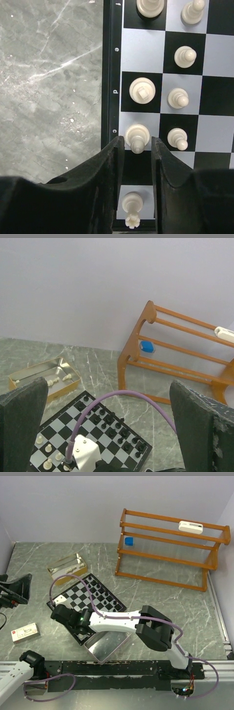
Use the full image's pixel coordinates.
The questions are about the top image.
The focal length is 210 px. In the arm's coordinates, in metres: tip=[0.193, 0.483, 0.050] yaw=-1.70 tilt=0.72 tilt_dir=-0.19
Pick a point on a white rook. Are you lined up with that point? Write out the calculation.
White rook: at (132, 205)
Going straight down, the gripper lands at: (137, 136)
Offset right in the image ~ -0.005 m
Offset up in the image ~ -0.062 m
Image right, in the arm's axes = (cos(yaw), sin(yaw)) = (cos(-1.70), sin(-1.70)) = (-0.129, -0.992)
Image up, in the arm's axes = (-sin(yaw), cos(yaw)) = (0.992, -0.129)
Move = offset right * image right + offset up * image up = -0.005 * (-0.129, -0.992) + (-0.062) * (0.992, -0.129) = (-0.061, 0.013) m
Goal = tip + move = (0.193, 0.483) + (-0.061, 0.013) = (0.132, 0.496) m
Length of the move = sqrt((-0.061)**2 + 0.013**2) = 0.062 m
Lined up (within 0.02 m)? 0.062 >= 0.02, so no
